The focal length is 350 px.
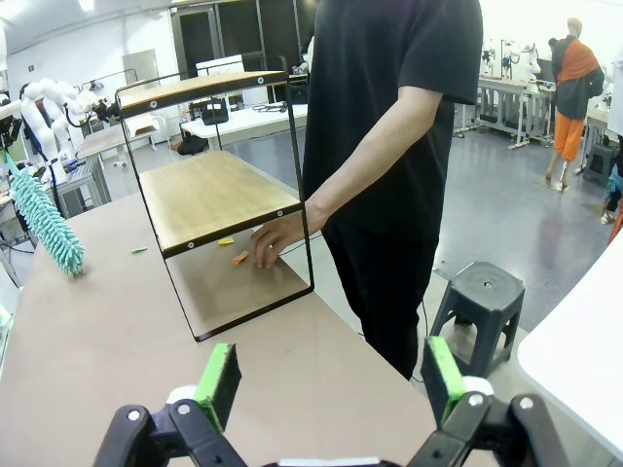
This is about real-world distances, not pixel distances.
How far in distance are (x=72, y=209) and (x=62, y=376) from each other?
7.361 feet

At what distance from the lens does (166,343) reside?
0.495 m

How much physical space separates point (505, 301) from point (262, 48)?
277.42 inches

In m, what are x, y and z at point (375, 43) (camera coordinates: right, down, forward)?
(0.100, -0.319, 0.492)

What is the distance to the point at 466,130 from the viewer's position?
4.150m

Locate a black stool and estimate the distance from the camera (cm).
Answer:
(477, 293), 111.7 cm

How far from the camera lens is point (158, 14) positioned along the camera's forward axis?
4679 millimetres

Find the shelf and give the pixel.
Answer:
[209,190]

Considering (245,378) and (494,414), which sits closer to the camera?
(494,414)

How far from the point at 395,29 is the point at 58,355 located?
0.770 m

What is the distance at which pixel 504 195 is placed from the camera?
2522mm

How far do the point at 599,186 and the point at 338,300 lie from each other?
283.1 centimetres

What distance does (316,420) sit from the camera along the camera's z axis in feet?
1.213

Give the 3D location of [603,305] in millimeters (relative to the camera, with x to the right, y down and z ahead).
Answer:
(487, 106, 436)

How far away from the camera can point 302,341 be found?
0.482m

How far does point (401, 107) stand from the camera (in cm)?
47.3

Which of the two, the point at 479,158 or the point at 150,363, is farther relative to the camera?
the point at 479,158

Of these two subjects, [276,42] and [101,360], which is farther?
[276,42]

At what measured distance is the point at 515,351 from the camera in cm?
122.6
